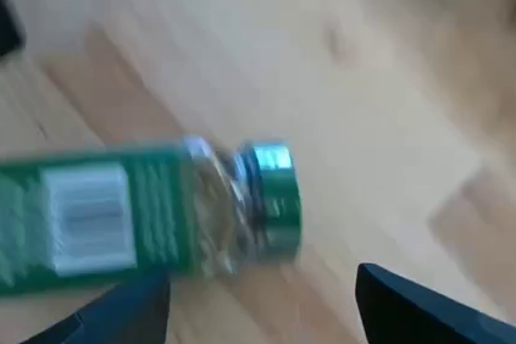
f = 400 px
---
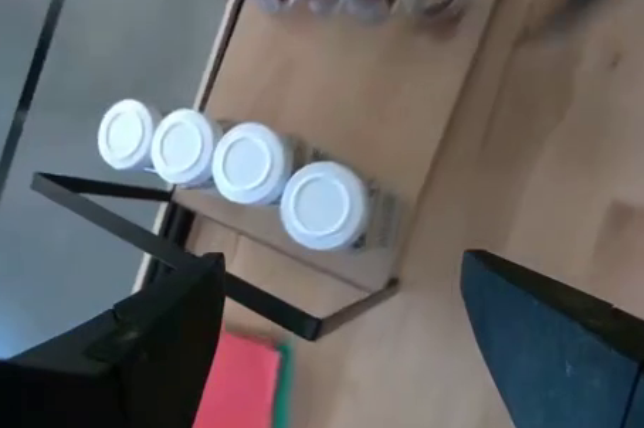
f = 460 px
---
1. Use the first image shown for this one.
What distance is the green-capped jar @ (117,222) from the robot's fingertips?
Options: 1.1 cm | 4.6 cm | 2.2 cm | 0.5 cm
4.6 cm
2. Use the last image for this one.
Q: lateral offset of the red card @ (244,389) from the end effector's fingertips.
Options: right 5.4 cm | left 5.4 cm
left 5.4 cm
